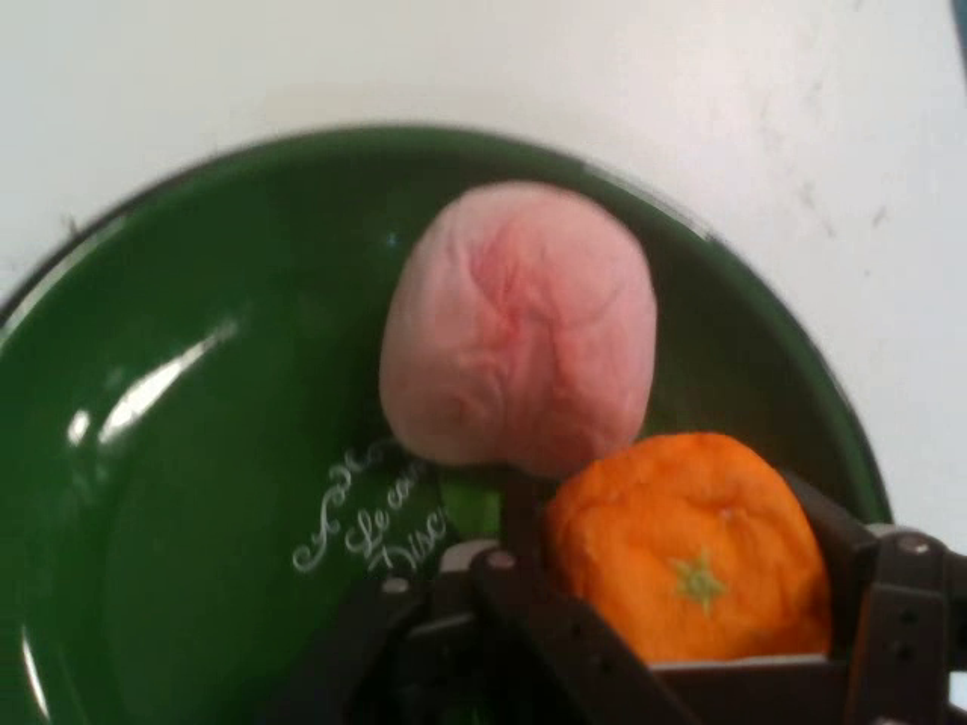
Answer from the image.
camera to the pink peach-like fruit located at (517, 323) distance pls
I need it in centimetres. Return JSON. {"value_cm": 19.5}
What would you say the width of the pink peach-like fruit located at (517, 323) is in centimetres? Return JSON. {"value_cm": 6.3}
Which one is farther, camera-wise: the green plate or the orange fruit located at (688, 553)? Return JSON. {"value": "green plate"}
